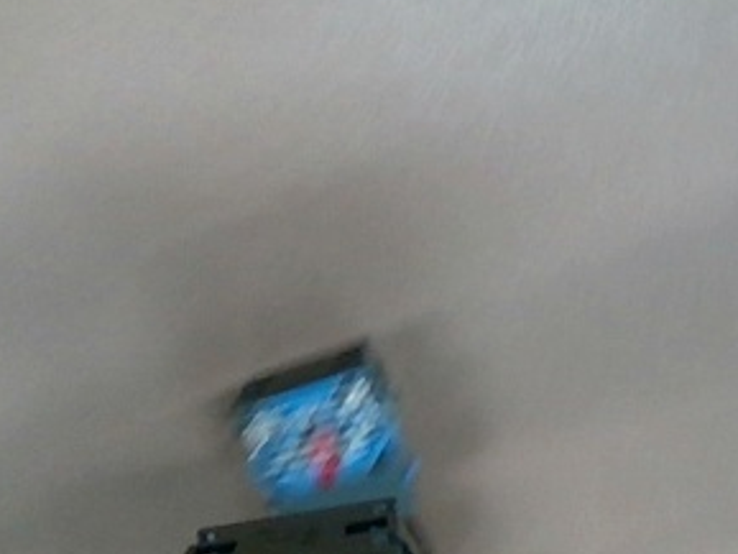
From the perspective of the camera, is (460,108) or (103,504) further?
(103,504)

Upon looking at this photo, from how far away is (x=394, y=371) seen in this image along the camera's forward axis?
25.1 centimetres

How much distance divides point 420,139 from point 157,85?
0.209 ft

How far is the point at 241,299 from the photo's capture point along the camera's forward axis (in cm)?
24.8

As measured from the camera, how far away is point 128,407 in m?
0.254

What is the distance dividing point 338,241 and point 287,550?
0.114m

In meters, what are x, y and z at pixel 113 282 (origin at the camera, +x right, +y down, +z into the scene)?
(-0.063, 0.001, 0.247)

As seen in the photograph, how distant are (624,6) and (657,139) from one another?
1.27 inches

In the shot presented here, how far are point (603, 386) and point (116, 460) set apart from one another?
128 mm

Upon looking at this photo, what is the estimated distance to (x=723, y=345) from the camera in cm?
24.9

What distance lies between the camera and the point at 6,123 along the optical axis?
9.45 inches

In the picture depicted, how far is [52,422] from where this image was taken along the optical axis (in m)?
0.255

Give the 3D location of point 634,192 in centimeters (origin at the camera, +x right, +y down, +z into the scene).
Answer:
(6.5, -2.0, 24.2)

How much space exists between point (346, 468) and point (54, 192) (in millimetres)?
98

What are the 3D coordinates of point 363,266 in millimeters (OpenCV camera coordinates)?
(-1, -2, 246)

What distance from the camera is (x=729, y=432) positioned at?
0.253m

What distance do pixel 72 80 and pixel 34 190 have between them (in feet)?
0.093

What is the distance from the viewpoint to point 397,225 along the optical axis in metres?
0.244

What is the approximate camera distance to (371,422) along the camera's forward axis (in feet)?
0.744
